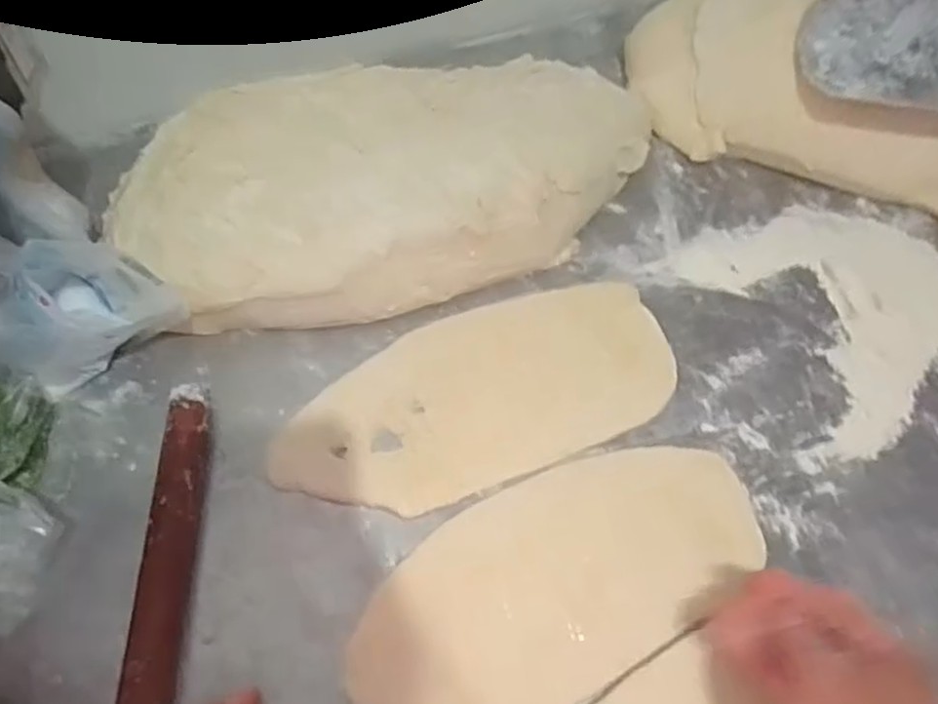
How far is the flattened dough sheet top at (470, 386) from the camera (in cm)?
51.5
